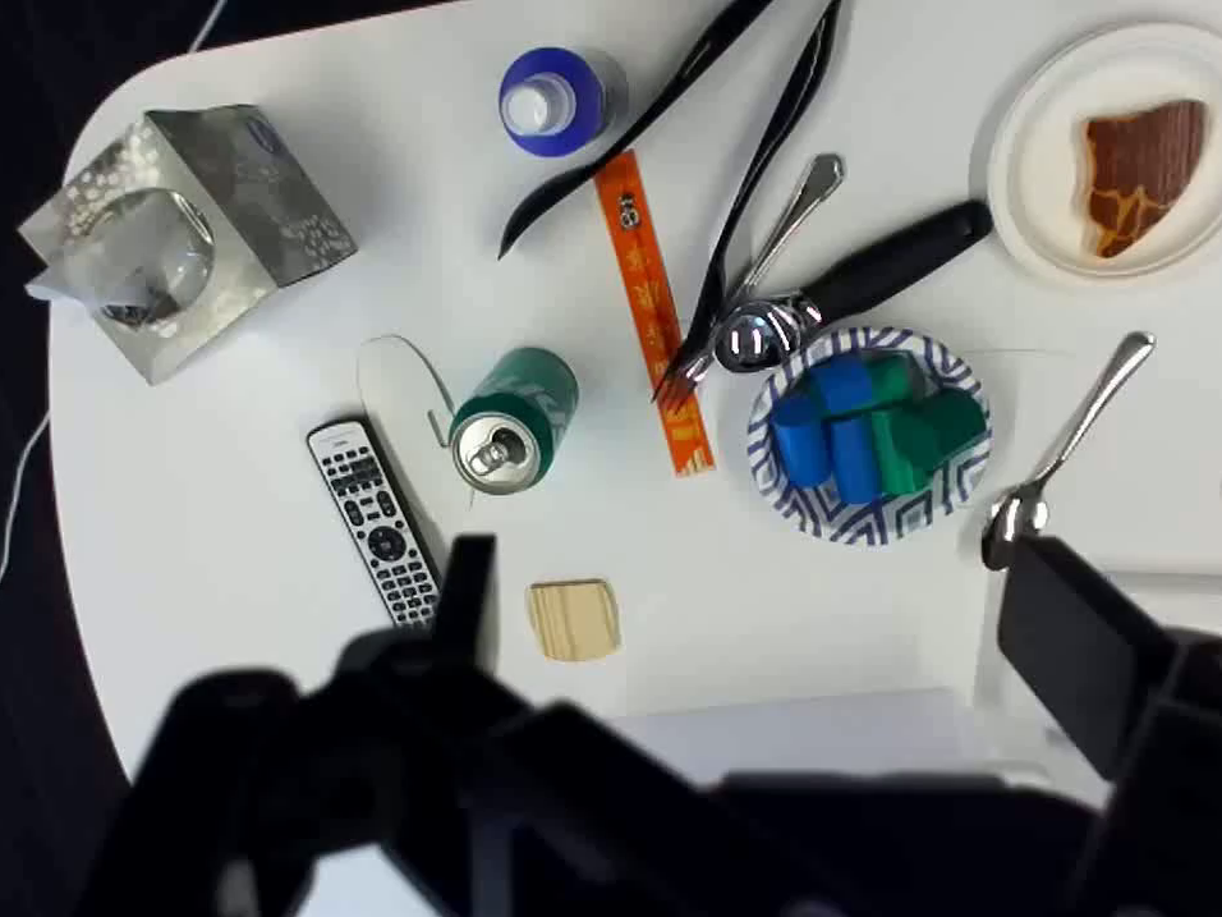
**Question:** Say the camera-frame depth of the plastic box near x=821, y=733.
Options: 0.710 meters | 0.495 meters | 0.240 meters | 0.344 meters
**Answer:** 0.710 meters

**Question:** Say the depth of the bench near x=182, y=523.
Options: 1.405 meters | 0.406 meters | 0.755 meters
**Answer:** 0.755 meters

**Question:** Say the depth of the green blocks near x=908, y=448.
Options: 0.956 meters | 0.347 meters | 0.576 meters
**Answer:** 0.576 meters

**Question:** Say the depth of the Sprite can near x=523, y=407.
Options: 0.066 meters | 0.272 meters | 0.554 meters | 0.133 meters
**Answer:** 0.554 meters

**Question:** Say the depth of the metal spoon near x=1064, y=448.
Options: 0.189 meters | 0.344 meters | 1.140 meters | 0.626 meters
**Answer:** 0.626 meters

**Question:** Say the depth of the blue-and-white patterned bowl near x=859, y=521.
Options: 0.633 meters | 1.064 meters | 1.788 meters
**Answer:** 0.633 meters

